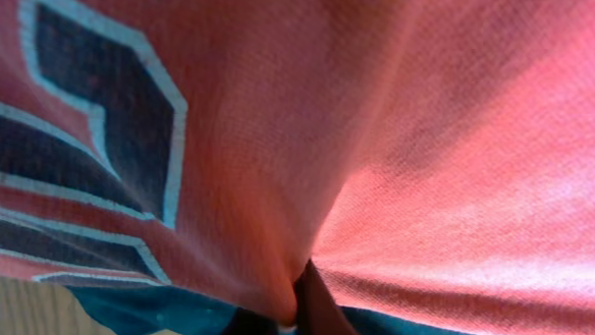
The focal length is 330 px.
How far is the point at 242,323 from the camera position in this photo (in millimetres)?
62

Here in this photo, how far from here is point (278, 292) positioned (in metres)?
0.07

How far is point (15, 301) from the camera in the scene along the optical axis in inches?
5.24

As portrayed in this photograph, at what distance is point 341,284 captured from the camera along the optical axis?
4.37 inches

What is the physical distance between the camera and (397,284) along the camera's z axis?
0.11 meters

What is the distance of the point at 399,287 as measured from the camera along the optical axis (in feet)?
0.36

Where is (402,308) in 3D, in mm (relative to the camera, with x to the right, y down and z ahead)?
(36, 48, 114)

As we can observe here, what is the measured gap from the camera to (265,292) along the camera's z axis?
0.07 m

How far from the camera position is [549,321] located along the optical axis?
0.364ft

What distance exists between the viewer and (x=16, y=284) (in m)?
0.12

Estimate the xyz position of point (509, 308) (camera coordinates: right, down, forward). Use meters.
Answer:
(0.070, 0.046, 0.111)
